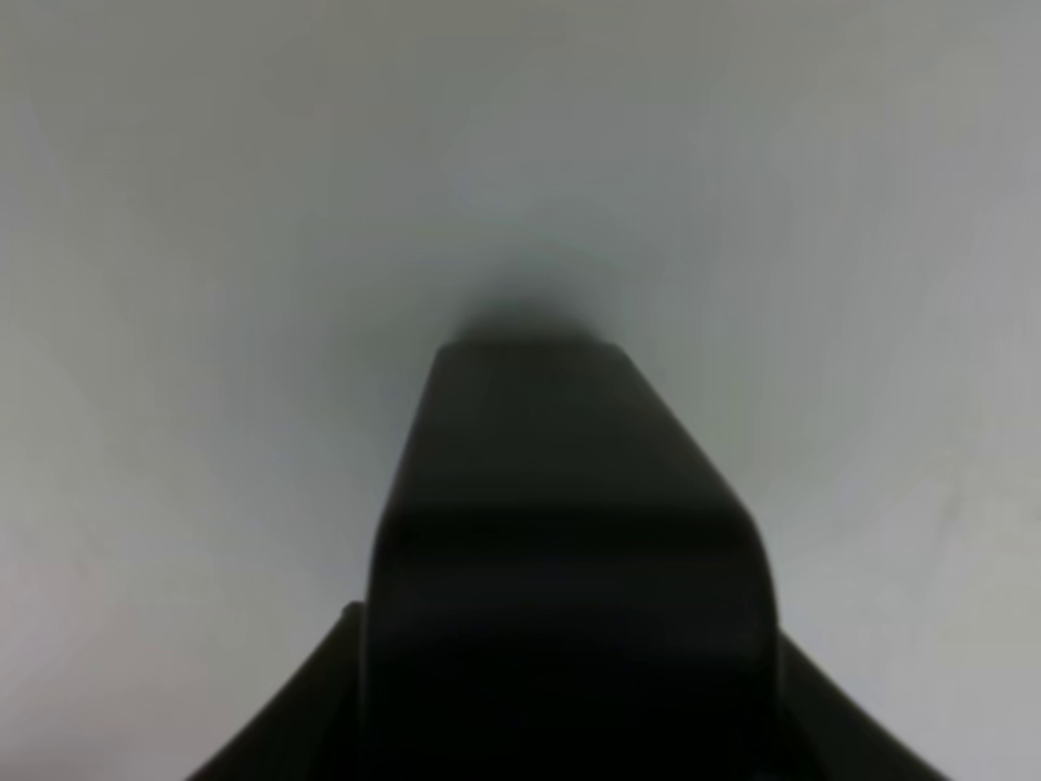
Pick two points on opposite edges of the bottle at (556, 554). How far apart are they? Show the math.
Real span ≈ 3.3 cm
Edges: (374, 554), (763, 554)
Apparent span = 763 − 374 = 389 px
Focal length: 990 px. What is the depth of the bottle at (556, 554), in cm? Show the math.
Distance = focal length × real span / apparent span = 990 × 3.3 / 389 = 8.4 cm
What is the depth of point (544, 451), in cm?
10.1
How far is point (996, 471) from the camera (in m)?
0.177
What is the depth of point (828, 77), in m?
0.159
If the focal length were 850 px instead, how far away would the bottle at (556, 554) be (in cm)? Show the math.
Distance = focal length × real span / apparent span = 850 × 3.3 / 389 = 7.2 cm
